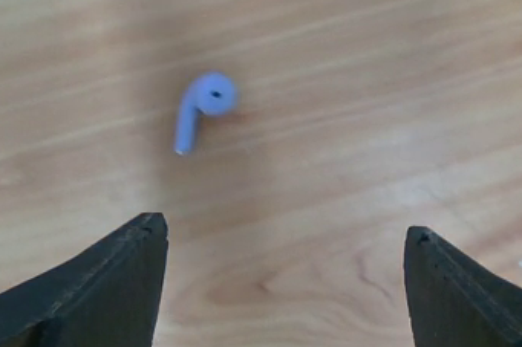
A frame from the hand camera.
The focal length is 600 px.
> teleop check: sideways distance from claw to the small purple earbud? Roughly is fine.
left by 27 millimetres
> How far must you still advance to be level with the small purple earbud? Roughly is fine.
about 74 millimetres
